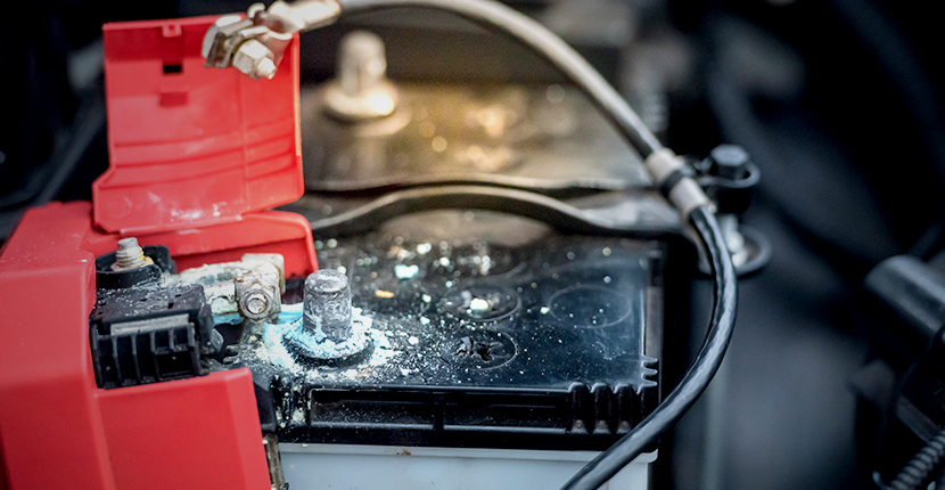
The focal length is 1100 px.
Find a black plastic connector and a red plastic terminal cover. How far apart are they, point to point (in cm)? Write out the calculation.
Black plastic connector: pixel (150, 335), depth ≈ 33.5 cm
Red plastic terminal cover: pixel (191, 133), depth ≈ 40.7 cm
Offset across the image ≈ 6.9 cm
Depth offset = 40.7 − 33.5 = 7.2 cm
Total distance = √(offset across the image² + depth offset²) = √(6.9² + 7.2²) = 10.0 cm
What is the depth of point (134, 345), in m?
0.333
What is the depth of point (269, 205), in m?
0.402
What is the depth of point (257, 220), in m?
0.401
